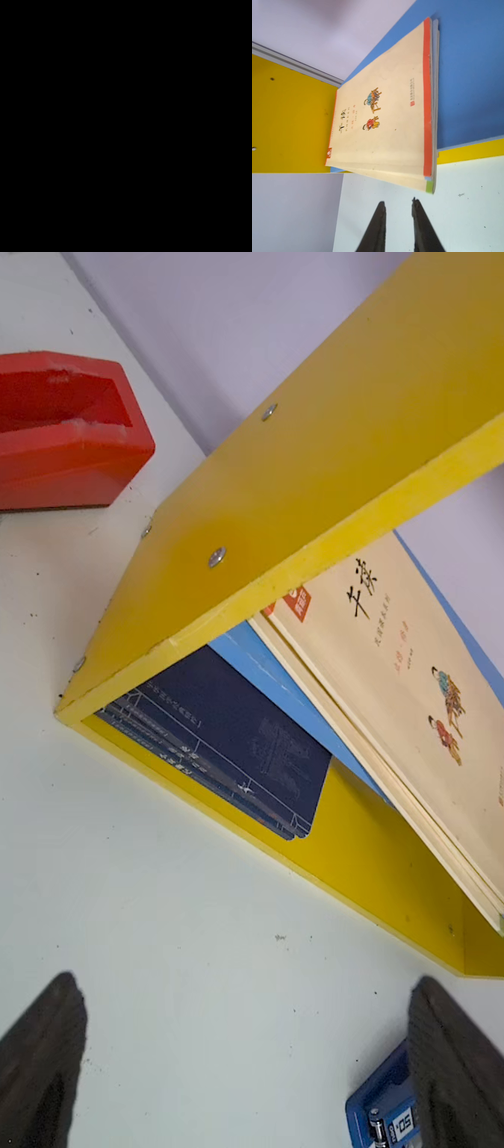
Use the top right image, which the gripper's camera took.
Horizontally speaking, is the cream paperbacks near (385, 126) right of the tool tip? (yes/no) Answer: No
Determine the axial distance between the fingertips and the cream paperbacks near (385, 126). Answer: About 10cm
